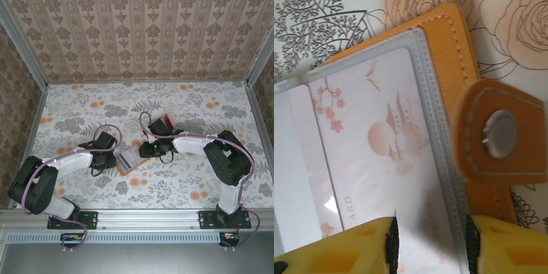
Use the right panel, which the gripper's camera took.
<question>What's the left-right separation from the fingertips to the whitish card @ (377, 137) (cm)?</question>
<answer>left 2.3</answer>
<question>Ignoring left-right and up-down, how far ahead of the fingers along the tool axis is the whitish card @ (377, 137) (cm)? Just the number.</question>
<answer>3.4</answer>
